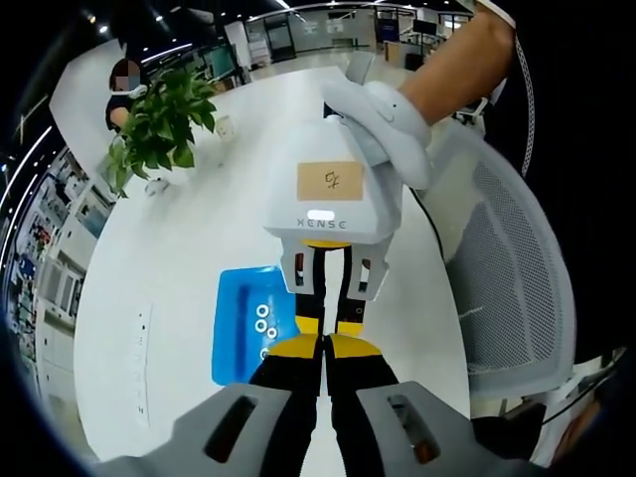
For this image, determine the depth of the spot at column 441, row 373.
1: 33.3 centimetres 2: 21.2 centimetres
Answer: 2
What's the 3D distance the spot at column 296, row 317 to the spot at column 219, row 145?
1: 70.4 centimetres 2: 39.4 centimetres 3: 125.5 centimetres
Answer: 1
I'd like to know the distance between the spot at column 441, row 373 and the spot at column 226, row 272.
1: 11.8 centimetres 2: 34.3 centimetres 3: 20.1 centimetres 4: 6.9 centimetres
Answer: 2
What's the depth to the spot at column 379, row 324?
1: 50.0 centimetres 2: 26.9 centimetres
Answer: 2
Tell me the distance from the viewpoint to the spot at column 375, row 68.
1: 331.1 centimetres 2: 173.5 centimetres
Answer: 1
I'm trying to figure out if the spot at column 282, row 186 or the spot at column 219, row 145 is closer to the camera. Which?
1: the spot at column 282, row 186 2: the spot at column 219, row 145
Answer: 1
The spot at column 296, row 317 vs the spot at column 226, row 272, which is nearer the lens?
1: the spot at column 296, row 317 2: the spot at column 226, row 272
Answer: 1
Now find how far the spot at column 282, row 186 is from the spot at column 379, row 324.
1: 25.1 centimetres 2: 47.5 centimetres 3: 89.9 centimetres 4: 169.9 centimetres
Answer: 1
